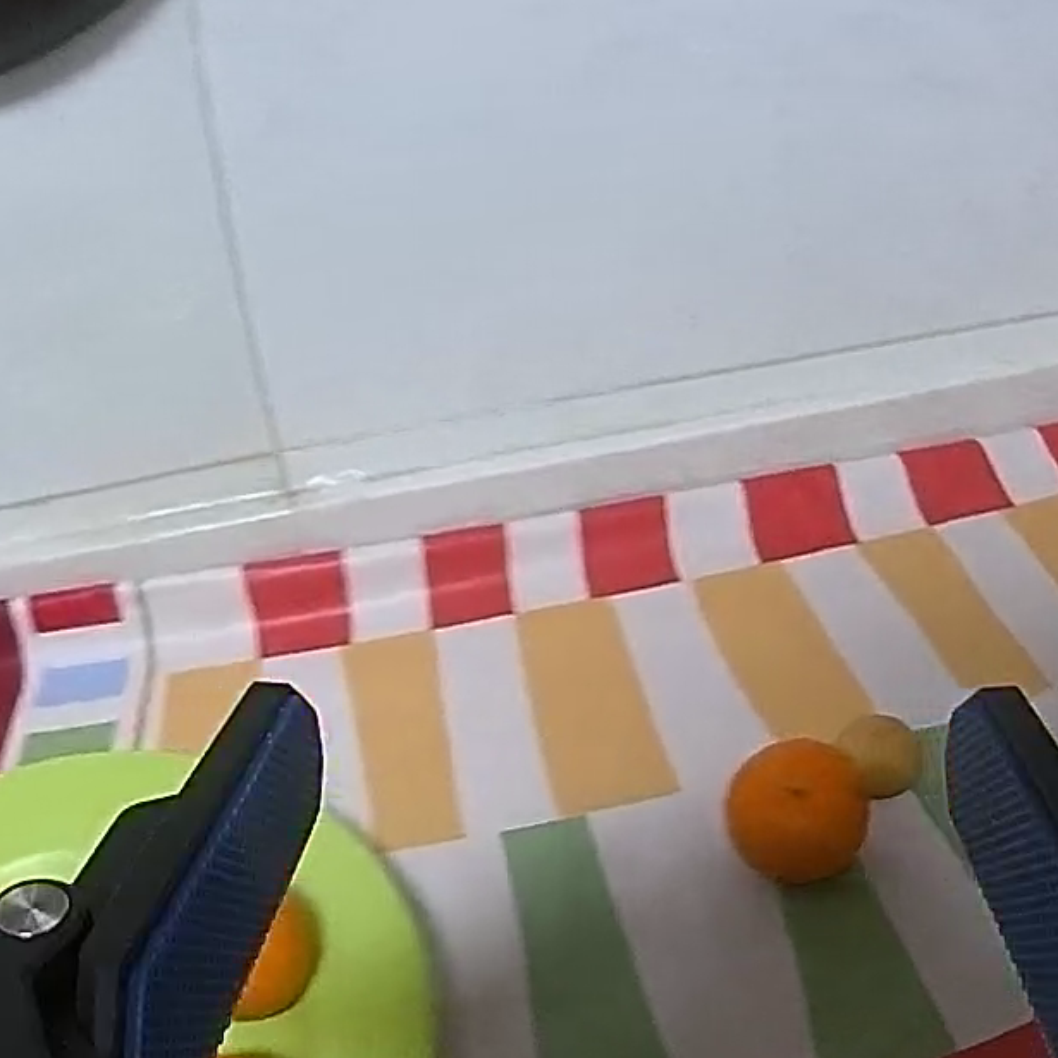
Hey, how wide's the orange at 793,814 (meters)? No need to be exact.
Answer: Close to 0.04 m.
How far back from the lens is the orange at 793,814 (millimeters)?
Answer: Estimated at 269 mm.
